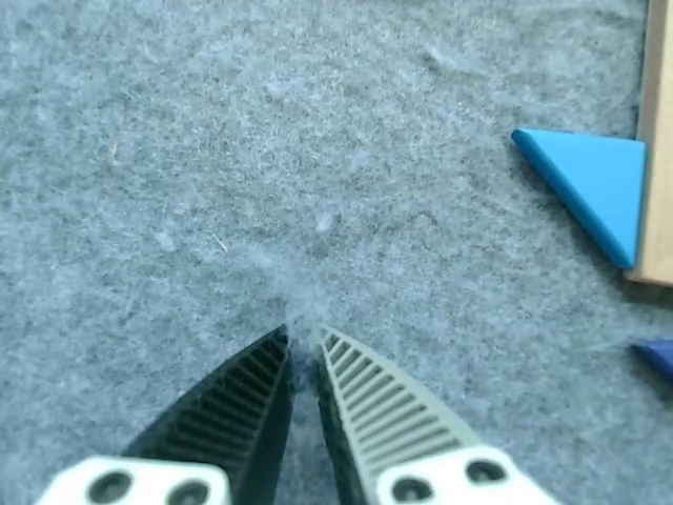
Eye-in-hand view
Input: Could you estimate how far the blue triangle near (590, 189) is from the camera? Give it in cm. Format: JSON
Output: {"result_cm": 12.4}
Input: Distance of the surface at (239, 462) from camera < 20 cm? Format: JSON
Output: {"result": true}
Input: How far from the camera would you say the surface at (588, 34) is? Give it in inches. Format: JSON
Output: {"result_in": 5.3}
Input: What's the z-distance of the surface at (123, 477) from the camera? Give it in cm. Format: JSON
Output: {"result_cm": 7.1}
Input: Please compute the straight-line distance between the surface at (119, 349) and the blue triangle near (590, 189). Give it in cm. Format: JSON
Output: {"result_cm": 13.2}
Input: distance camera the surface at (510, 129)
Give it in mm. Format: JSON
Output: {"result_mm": 134}
